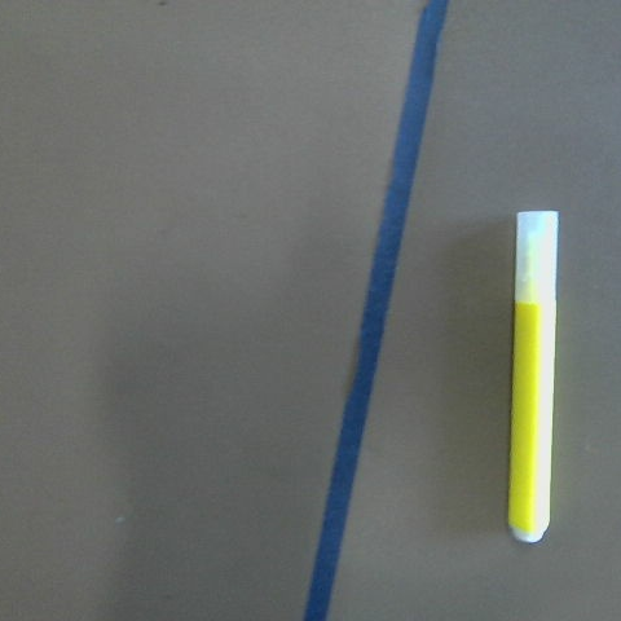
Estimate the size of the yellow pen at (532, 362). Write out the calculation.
Physical size ≈ 13.4 cm
Edge pixels: (528, 542), (537, 211)
Size in the image = √((537 - 528)² + (542 - 211)²) = 331 px
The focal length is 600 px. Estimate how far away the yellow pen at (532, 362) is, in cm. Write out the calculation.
Depth = focal length × physical size / size in the image = 600 × 13.4 / 331 = 24.3 cm
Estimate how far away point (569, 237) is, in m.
0.24
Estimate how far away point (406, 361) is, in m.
0.25
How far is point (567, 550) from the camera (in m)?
0.26
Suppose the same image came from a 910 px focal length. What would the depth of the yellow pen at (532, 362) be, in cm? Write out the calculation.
Depth = focal length × physical size / size in the image = 910 × 13.4 / 331 = 36.8 cm
